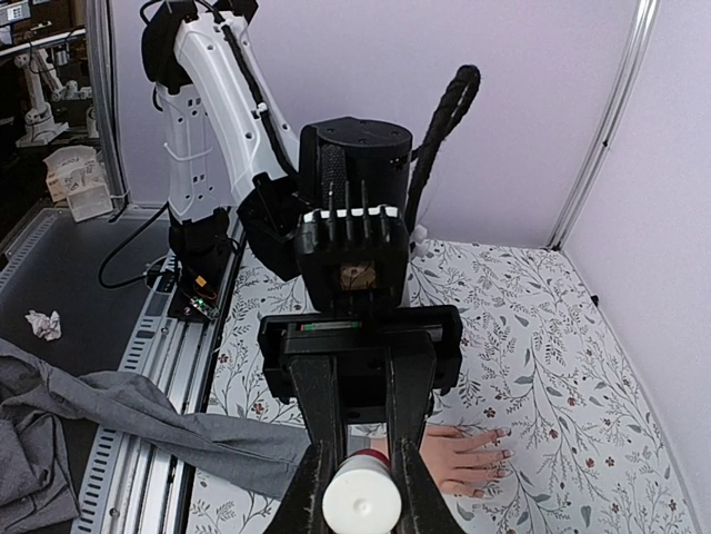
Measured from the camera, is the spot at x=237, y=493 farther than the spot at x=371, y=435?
Nope
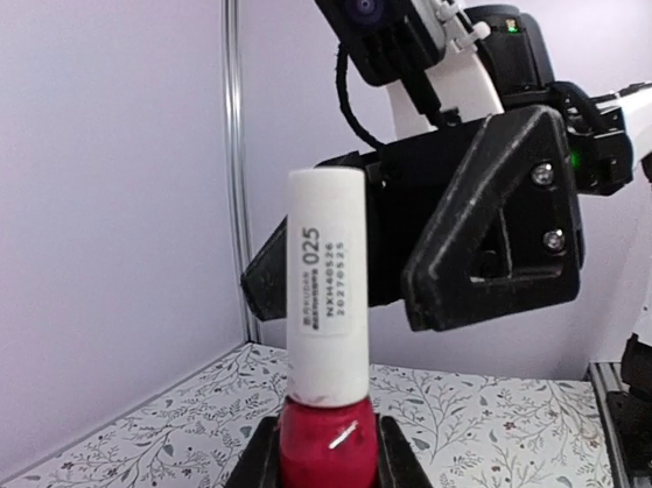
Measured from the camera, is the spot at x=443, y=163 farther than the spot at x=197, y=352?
Nope
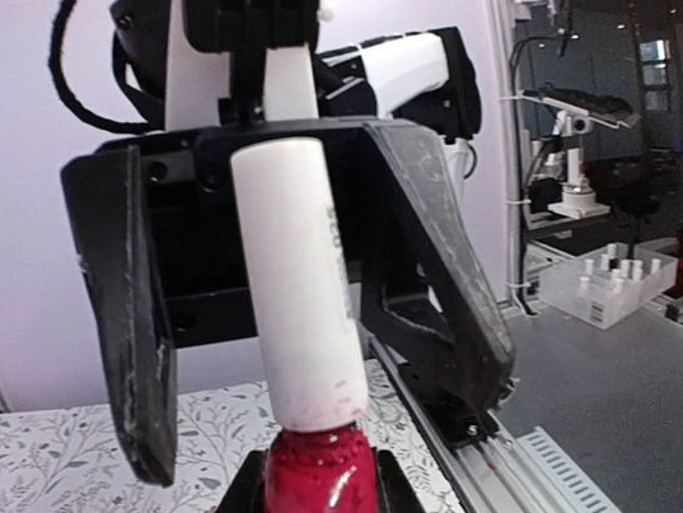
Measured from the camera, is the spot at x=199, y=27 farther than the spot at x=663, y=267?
Nope
